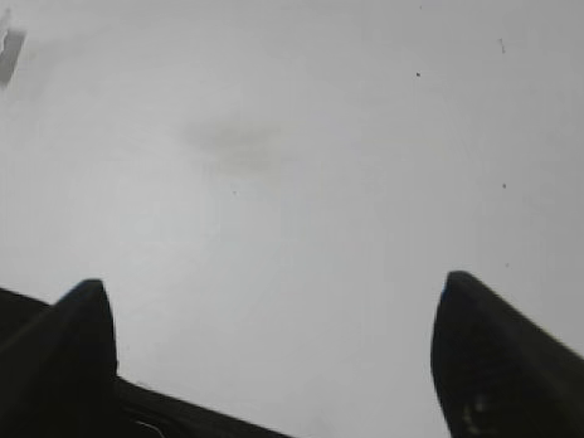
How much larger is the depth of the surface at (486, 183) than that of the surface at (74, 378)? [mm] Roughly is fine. 230
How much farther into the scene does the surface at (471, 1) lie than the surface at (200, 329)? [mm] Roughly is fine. 58
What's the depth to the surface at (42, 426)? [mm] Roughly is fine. 89
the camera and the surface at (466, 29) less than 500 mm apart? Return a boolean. true
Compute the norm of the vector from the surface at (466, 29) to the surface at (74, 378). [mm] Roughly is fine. 320
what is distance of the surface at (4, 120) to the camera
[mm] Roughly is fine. 335
